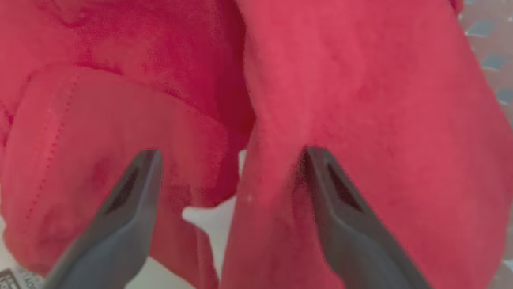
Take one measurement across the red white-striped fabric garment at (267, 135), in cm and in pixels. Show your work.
Physical size: about 16.7 cm
Endpoints: (12, 254), (468, 42)
Size in pixels = sqrt((468 - 12)^2 + (254 - 42)^2) = 503 px
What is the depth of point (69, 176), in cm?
12.6
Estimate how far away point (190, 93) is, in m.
0.124
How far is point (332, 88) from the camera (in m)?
0.105
